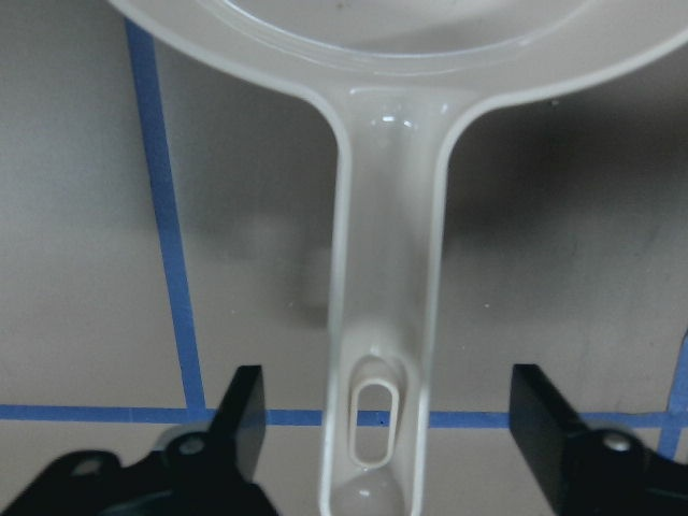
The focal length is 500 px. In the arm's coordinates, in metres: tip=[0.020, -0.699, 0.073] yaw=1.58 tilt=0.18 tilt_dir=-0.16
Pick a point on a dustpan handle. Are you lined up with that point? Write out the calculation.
Dustpan handle: at (384, 321)
Where the gripper would land: (389, 379)
Offset right in the picture ~ -0.002 m
Offset up in the picture ~ 0.024 m
Picture right, in the arm's axes = (cos(yaw), sin(yaw)) = (cos(1.58), sin(1.58)) = (-0.009, 1.000)
Picture up, in the arm's axes = (-sin(yaw), cos(yaw)) = (-1.000, -0.009)
Move = offset right * picture right + offset up * picture up = -0.002 * (-0.009, 1.000) + 0.024 * (-1.000, -0.009) = (-0.024, -0.002) m
New position = tip + move = (0.020, -0.699) + (-0.024, -0.002) = (-0.004, -0.701) m
Distance to move = sqrt((-0.024)**2 + (-0.002)**2) = 0.024 m
Lined up (within 0.02 m)? 0.024 >= 0.02, so no
